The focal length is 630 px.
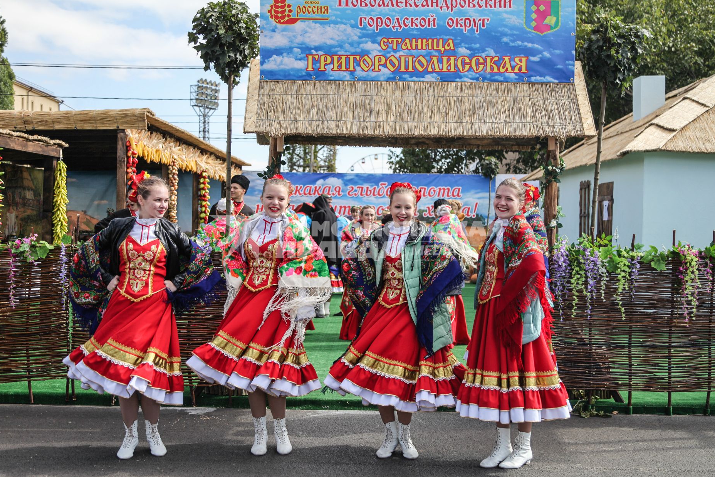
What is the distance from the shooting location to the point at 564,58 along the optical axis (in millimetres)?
8948

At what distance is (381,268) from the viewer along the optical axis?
416 cm

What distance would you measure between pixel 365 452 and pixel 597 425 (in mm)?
1909

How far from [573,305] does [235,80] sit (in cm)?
432

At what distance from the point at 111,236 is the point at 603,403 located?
409cm

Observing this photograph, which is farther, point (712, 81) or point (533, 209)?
point (712, 81)

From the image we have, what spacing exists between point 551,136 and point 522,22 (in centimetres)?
176

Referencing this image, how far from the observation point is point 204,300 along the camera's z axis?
4514 millimetres

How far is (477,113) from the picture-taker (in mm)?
8878

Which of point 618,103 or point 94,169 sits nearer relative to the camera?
point 94,169

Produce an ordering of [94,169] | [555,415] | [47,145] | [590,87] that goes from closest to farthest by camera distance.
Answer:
[555,415] < [47,145] < [94,169] < [590,87]

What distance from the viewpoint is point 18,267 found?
508 centimetres

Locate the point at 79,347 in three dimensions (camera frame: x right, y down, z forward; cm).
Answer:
(-188, 73, 423)

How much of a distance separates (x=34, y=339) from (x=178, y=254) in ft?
5.95

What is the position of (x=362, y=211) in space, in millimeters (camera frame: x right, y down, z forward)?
(80, -455, 10439)

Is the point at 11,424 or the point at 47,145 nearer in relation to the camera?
the point at 11,424

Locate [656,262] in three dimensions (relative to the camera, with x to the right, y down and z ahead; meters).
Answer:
(2.38, 0.19, 5.01)

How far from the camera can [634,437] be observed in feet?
15.0

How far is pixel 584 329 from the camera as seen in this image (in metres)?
5.11

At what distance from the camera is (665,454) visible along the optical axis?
421 cm

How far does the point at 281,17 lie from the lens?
8.83 metres

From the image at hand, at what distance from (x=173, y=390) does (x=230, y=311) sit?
0.62m

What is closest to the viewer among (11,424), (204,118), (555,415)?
(555,415)
